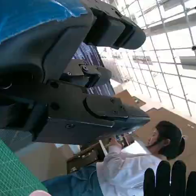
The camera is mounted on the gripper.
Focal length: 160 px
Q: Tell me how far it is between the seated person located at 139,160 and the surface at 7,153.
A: Looks like 25.9 in.
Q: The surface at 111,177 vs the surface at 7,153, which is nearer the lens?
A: Going with the surface at 7,153.
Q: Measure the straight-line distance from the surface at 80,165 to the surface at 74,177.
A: About 69.8 in.
